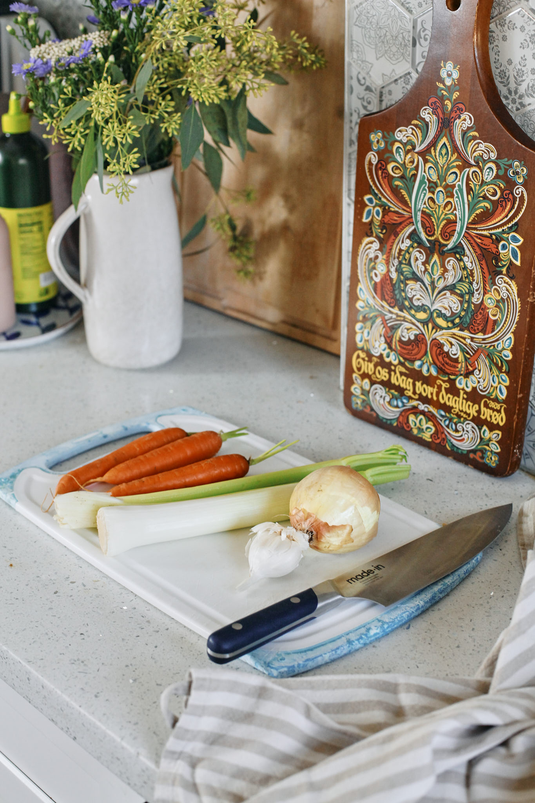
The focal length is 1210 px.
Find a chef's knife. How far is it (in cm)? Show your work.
Pixel: (366, 581)
Edges: (207, 649), (510, 514)
Size in pixels = sqrt((510 - 207)**2 + (649 - 514)**2) = 332 px
Real size ~ 28.3 cm
Depth = focal length * real size / size in pixels = 1210 * 28.3 / 332 = 103.1 cm
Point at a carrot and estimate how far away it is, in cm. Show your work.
Pixel: (196, 473)
Edges: (111, 494), (295, 442)
Size in pixels = sqrt((295 - 111)**2 + (494 - 442)**2) = 191 px
Real size ~ 18.4 cm
Depth = focal length * real size / size in pixels = 1210 * 18.4 / 191 = 116.6 cm
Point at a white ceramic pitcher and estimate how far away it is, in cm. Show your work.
Pixel: (127, 271)
Edges: (112, 179), (135, 367)
Size in pixels = sqrt((135 - 112)**2 + (367 - 179)**2) = 189 px
Real size ~ 21.6 cm
Depth = focal length * real size / size in pixels = 1210 * 21.6 / 189 = 138.3 cm
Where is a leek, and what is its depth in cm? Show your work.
Pixel: (92, 501)
Edges: (56, 511), (405, 460)
Size in pixels = sqrt((405 - 56)**2 + (511 - 460)**2) = 353 px
Real size ~ 33.4 cm
Depth = focal length * real size / size in pixels = 1210 * 33.4 / 353 = 114.5 cm
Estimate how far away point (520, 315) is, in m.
1.144
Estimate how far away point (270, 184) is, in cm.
149.9
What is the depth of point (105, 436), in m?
1.269
